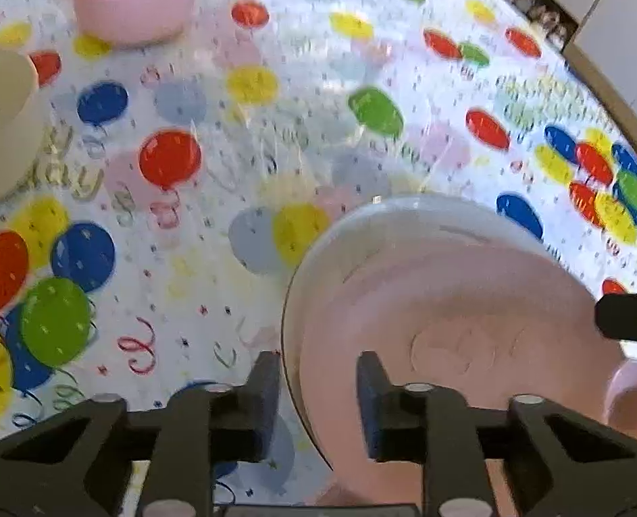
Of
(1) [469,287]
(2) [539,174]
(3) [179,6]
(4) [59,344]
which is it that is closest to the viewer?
(1) [469,287]

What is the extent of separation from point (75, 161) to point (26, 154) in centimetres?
4.0

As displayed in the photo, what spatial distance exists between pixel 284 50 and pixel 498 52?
243 millimetres

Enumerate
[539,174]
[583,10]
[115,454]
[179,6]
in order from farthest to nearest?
1. [583,10]
2. [539,174]
3. [179,6]
4. [115,454]

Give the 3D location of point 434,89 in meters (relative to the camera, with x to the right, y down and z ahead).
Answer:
(0.104, -0.150, 0.426)

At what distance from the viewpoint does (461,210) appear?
12.38 inches

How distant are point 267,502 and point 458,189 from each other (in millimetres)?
258

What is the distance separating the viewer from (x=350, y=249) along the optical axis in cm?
27.8

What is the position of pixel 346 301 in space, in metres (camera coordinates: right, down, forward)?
(0.010, 0.015, 0.181)

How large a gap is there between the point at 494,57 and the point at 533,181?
6.75 inches

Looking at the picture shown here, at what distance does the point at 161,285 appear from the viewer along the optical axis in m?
0.283

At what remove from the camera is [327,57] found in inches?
16.34

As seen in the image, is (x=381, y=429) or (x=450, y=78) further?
(x=450, y=78)

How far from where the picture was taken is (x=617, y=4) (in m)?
1.655

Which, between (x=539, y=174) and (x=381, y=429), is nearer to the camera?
(x=381, y=429)

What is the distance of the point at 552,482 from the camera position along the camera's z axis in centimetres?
6.3

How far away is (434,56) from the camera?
451 millimetres

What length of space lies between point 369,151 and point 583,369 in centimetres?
22.9

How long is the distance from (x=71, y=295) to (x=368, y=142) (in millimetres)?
236

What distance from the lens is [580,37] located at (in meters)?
1.898

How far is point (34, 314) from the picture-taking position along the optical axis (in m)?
0.254

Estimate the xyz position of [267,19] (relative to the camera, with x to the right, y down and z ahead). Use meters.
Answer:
(-0.046, -0.218, 0.426)

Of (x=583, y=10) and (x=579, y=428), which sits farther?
(x=583, y=10)
